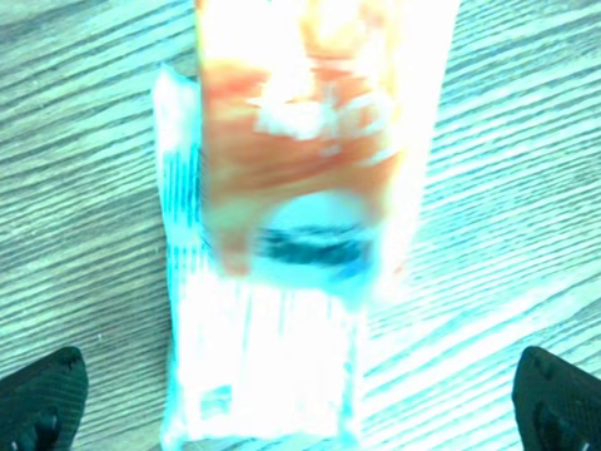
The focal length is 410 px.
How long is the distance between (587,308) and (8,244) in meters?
0.225

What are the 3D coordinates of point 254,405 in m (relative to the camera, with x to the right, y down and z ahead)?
(-0.016, 0.064, 0.145)

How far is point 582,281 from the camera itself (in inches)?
6.41

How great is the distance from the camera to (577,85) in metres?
0.141

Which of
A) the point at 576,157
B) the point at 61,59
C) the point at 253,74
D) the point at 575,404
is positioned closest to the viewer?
the point at 575,404

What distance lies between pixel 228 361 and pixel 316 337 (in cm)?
3.1

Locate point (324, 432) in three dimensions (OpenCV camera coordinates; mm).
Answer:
(9, 80, 157)

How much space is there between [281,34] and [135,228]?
0.276 feet

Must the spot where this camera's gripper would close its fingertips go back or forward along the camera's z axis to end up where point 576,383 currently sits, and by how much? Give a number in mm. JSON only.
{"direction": "back", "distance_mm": 26}

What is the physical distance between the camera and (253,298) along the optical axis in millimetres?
132

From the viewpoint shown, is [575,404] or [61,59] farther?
[61,59]

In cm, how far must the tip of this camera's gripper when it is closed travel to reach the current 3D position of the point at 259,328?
4.2

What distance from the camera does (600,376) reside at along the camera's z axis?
0.177 metres

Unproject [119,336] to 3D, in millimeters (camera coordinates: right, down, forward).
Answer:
(-70, 43, 155)

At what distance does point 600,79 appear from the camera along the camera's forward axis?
0.462ft

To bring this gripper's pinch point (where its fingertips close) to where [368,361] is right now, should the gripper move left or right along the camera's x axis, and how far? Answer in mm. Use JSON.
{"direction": "right", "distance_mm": 30}

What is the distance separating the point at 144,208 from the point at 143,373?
0.225ft

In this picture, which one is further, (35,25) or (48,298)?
(48,298)

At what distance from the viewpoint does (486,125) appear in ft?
0.467

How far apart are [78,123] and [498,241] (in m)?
0.156

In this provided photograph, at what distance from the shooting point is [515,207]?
0.152 metres

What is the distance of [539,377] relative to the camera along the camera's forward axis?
0.078 m

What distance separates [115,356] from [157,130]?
0.091 metres

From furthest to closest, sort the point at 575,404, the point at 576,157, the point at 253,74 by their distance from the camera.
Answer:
1. the point at 576,157
2. the point at 253,74
3. the point at 575,404

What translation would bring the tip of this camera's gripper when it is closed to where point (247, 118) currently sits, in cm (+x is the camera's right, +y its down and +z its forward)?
(-1.1, -6.2, 1.1)

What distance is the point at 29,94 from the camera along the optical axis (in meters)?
0.128
